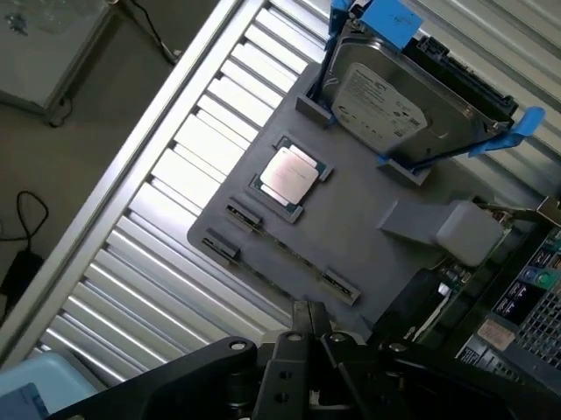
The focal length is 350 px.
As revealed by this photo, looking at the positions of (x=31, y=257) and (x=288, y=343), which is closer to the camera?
(x=288, y=343)

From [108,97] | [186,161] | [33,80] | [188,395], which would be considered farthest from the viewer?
[108,97]

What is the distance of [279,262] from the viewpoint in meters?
0.326

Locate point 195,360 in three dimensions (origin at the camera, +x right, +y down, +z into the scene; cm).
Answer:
(-2.3, 4.0, 9.4)

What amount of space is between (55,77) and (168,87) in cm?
98.7

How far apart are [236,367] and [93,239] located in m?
0.296

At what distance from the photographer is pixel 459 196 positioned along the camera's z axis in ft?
1.055

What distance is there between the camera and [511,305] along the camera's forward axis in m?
0.298

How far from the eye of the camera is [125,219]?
33.6 cm

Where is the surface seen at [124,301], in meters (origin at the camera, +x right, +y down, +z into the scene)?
(-0.154, 0.087, 0.340)

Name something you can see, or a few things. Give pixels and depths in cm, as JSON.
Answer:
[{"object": "square processor chip", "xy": [285, 173], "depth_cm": 30.9}, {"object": "grey holder", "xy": [351, 227], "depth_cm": 32.4}]

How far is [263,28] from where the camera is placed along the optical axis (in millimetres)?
328

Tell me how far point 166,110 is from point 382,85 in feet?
0.707

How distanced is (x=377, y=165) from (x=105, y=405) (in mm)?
288

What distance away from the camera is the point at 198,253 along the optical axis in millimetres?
335

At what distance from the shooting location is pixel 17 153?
3.895 feet

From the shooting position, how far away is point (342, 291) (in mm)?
306

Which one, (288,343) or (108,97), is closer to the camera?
(288,343)
